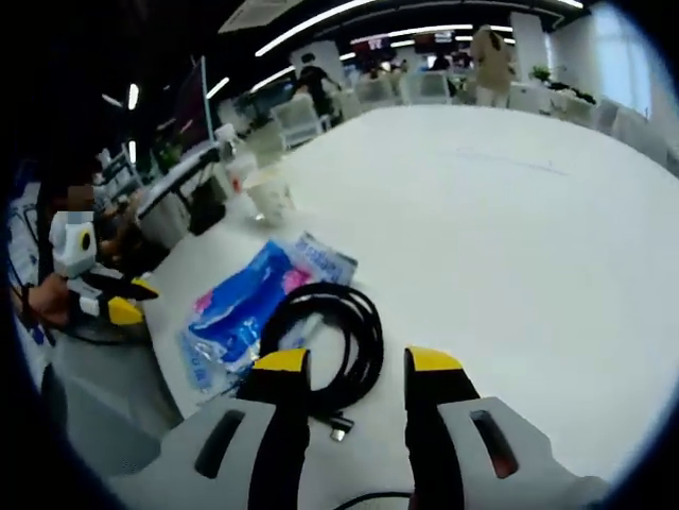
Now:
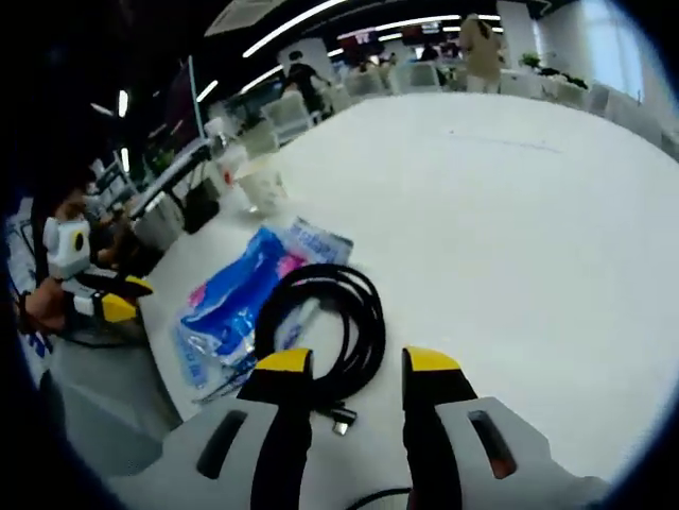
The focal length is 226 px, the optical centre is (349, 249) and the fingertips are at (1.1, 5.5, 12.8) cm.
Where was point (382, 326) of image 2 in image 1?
[381, 346]
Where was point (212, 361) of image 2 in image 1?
[218, 368]
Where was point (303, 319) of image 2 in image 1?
[307, 332]
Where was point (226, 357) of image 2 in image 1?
[231, 364]
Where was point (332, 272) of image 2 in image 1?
[335, 290]
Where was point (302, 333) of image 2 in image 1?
[305, 345]
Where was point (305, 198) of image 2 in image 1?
[312, 209]
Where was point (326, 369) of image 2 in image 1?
[326, 381]
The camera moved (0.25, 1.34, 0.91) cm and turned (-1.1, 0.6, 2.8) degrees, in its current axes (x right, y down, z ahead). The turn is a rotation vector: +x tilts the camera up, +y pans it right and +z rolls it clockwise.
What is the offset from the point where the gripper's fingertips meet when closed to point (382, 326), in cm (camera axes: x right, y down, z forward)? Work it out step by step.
In image 1: (381, 346)
Lens distortion: too large to triangulate
Depth by eye ≈ 14.1 cm
Right of the camera ≈ 2.2 cm
Down from the camera ≈ 5.1 cm
Offset = (right, down, depth) - fingertips = (2.2, 5.1, 14.1) - (1.1, 5.5, 12.8) = (1.1, -0.4, 1.3) cm
Is that point where the fingertips would close? maybe
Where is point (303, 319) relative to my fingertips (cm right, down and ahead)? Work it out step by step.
In image 1: (307, 332)
Lens distortion: too large to triangulate
Depth by eye ≈ 17.2 cm
Right of the camera ≈ -3.7 cm
Down from the camera ≈ 5.6 cm
Offset = (right, down, depth) - fingertips = (-3.7, 5.6, 17.2) - (1.1, 5.5, 12.8) = (-4.8, 0.1, 4.4) cm
Is that point where the fingertips would close? no
